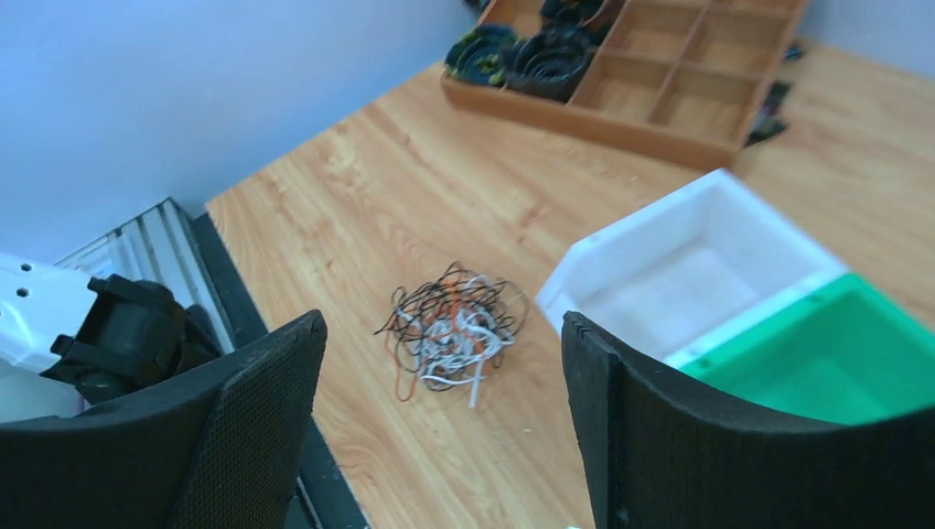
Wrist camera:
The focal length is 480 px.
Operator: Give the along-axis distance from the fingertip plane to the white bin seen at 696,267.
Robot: 191 millimeters.
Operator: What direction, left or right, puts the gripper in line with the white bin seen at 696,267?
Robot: Right.
